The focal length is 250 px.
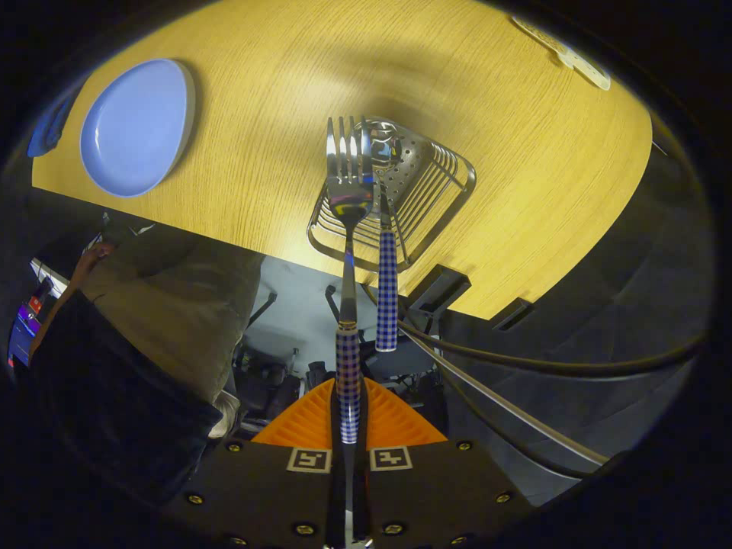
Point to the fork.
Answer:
(349, 221)

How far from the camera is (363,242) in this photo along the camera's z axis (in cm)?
27.5

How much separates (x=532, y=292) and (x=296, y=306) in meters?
1.298

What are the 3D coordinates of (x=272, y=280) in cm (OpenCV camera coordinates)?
(-50.1, 3.2, 127.8)

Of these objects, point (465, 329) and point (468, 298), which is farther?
point (465, 329)

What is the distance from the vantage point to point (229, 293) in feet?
1.348

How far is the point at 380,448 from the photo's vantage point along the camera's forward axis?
64 mm

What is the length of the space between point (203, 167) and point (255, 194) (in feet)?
0.239

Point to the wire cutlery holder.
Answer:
[425,194]

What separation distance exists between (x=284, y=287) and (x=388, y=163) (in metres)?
1.227

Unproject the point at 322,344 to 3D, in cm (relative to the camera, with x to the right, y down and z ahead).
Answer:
(-31.6, 58.1, 173.3)

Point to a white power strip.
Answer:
(566, 53)

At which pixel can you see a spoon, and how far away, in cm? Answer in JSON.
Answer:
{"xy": [386, 282], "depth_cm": 16.0}

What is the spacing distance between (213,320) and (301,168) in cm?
30.3

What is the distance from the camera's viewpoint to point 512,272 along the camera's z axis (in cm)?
30.9

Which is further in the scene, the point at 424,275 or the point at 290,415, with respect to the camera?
the point at 424,275

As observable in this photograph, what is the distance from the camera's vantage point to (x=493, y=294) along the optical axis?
34.5 centimetres

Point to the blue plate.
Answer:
(136, 130)

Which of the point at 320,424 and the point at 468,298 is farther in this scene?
the point at 468,298

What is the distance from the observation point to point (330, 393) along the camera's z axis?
4.41 inches

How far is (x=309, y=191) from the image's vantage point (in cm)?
23.2

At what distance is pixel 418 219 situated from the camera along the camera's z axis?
0.253 meters
